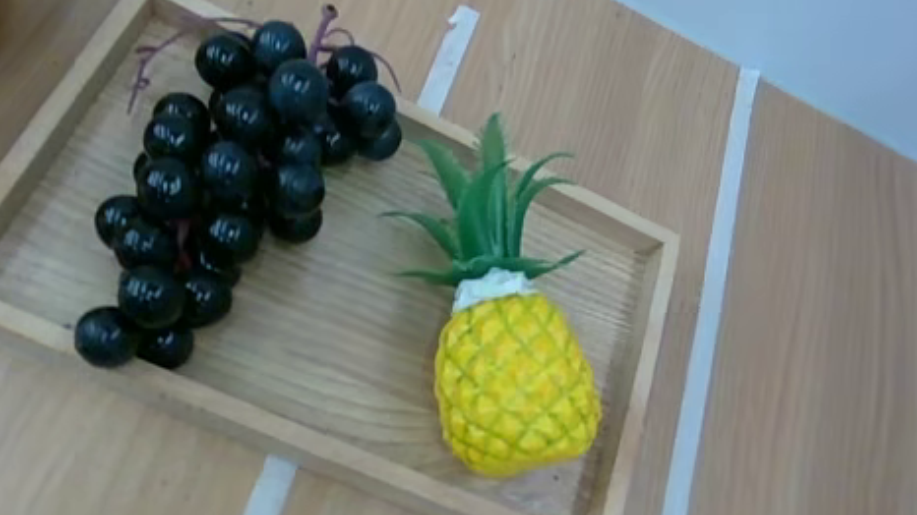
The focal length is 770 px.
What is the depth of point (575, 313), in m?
0.344
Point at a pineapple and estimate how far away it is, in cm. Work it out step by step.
Pixel: (516, 394)
Endpoints: (472, 172), (540, 465)
Apparent size = sqrt((540 - 472)^2 + (465 - 172)^2) = 301 px
Physical size: about 10.7 cm
Distance from the camera = focal length * physical size / apparent size = 770 * 10.7 / 301 = 27.4 cm
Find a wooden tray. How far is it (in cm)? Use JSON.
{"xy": [315, 372], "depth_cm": 29.7}
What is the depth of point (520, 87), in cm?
38.7
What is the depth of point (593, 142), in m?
0.390
